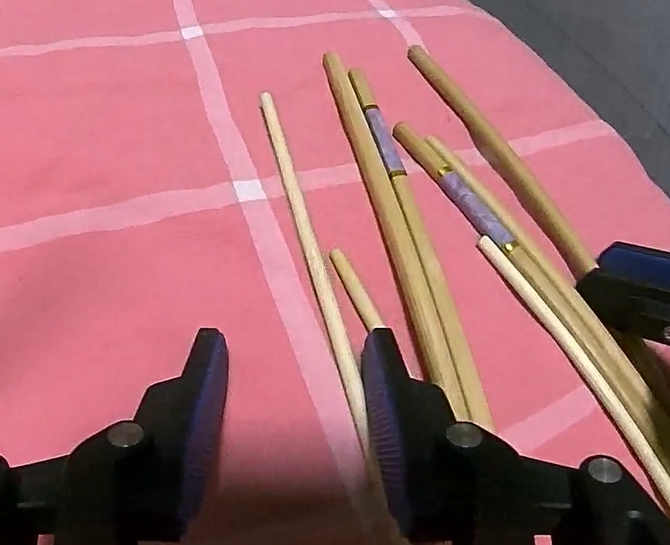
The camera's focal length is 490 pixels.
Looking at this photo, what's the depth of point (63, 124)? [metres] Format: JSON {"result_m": 0.153}
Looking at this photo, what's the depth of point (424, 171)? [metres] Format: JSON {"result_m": 0.178}
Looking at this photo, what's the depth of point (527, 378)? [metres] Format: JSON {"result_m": 0.137}
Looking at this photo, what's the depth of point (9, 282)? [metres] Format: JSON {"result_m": 0.120}
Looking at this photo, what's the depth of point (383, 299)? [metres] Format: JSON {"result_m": 0.144}
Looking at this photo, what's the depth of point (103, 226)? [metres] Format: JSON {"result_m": 0.137}
